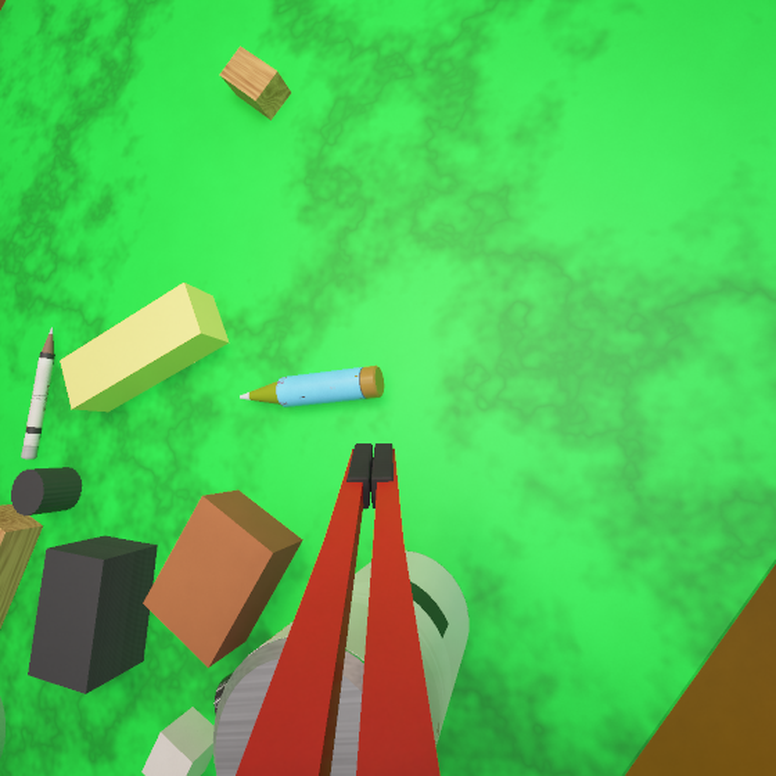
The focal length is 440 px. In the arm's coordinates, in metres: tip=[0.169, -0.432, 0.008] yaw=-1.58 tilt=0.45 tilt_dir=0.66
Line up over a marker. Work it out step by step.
Marker: at (322, 387)
Spot straight below the gripper: (426, 452)
Offset right in the picture ≈ -0.056 m
Offset up in the picture ≈ 0.037 m
Picture right, in the arm's axes = (cos(yaw), sin(yaw)) = (cos(-1.58), sin(-1.58)) = (-0.009, -1.000)
Picture up, in the arm's axes = (-sin(yaw), cos(yaw)) = (1.000, -0.009)
Move = offset right × picture right + offset up × picture up = -0.056 × (-0.009, -1.000) + 0.037 × (1.000, -0.009) = (0.038, 0.056) m
Goal = tip + move = (0.169, -0.432) + (0.038, 0.056) = (0.207, -0.376) m
Length of the move = √(0.038² + 0.056²) = 0.068 m
Lined up before moving (within 0.02 m)? 0.068 ≥ 0.02, so no
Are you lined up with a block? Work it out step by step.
Block: at (222, 574)
Spot straight below the gripper: (426, 452)
Offset right in the picture ≈ -0.108 m
Offset up in the picture ≈ -0.064 m
Picture right, in the arm's axes = (cos(yaw), sin(yaw)) = (cos(-1.58), sin(-1.58)) = (-0.009, -1.000)
Picture up, in the arm's axes = (-sin(yaw), cos(yaw)) = (1.000, -0.009)
Move = offset right × picture right + offset up × picture up = -0.108 × (-0.009, -1.000) + (-0.064) × (1.000, -0.009) = (-0.063, 0.109) m
Goal = tip + move = (0.169, -0.432) + (-0.063, 0.109) = (0.106, -0.323) m
Length of the move = √((-0.063)² + 0.109²) = 0.126 m
Lined up (within 0.02 m)? 0.126 ≥ 0.02, so no
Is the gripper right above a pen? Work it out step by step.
Pen: at (39, 399)
Spot straight below the gripper: (426, 452)
Offset right in the picture ≈ -0.297 m
Offset up in the picture ≈ 0.043 m
Picture right, in the arm's axes = (cos(yaw), sin(yaw)) = (cos(-1.58), sin(-1.58)) = (-0.009, -1.000)
Picture up, in the arm's axes = (-sin(yaw), cos(yaw)) = (1.000, -0.009)
Move = offset right × picture right + offset up × picture up = -0.297 × (-0.009, -1.000) + 0.043 × (1.000, -0.009) = (0.046, 0.297) m
Goal = tip + move = (0.169, -0.432) + (0.046, 0.297) = (0.215, -0.135) m
Length of the move = √(0.046² + 0.297²) = 0.301 m
Lined up (within 0.02 m)? 0.301 ≥ 0.02, so no
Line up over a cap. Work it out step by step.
Cap: at (46, 491)
Spot straight below the gripper: (426, 452)
Offset right in the picture ≈ -0.257 m
Offset up in the picture ≈ -0.022 m
Picture right, in the arm's axes = (cos(yaw), sin(yaw)) = (cos(-1.58), sin(-1.58)) = (-0.009, -1.000)
Picture up, in the arm's axes = (-sin(yaw), cos(yaw)) = (1.000, -0.009)
Move = offset right × picture right + offset up × picture up = -0.257 × (-0.009, -1.000) + (-0.022) × (1.000, -0.009) = (-0.020, 0.257) m
Goal = tip + move = (0.169, -0.432) + (-0.020, 0.257) = (0.149, -0.175) m
Length of the move = √((-0.020)² + 0.257²) = 0.258 m
Lined up before moving (within 0.02 m)? 0.258 ≥ 0.02, so no
